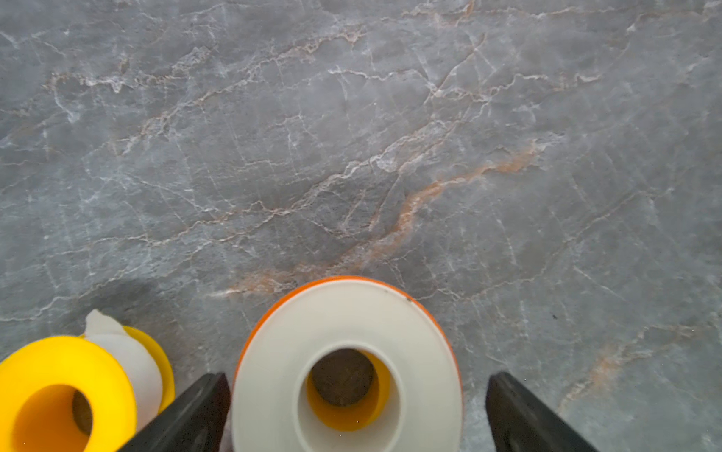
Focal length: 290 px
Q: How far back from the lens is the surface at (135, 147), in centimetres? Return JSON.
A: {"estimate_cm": 14.0}
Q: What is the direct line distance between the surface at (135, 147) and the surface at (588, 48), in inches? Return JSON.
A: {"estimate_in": 9.8}
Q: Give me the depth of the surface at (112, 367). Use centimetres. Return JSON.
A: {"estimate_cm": 10.2}
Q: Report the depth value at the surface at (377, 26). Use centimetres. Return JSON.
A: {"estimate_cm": 15.8}
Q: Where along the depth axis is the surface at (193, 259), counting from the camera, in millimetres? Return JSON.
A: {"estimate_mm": 133}
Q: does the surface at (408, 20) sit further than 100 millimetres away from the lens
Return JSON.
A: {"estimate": true}
